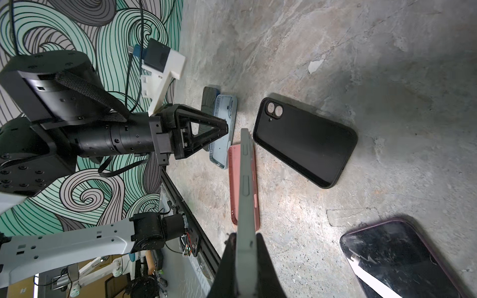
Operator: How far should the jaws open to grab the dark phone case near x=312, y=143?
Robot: 0.074 m.
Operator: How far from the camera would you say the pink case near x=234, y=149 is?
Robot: 0.349 m.
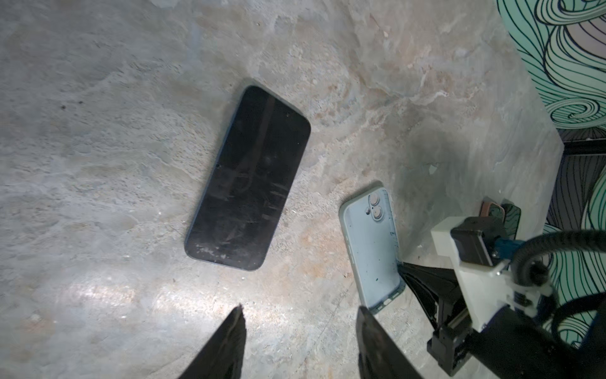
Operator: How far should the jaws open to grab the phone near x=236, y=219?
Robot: 0.070 m.
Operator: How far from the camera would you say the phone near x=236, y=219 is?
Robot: 0.189 m.
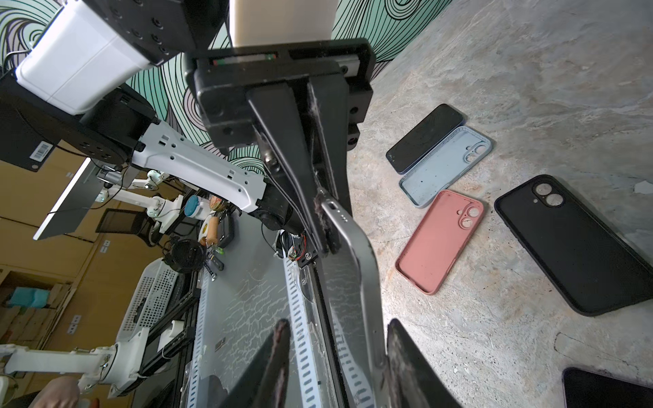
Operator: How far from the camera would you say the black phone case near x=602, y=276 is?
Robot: 0.239 m.
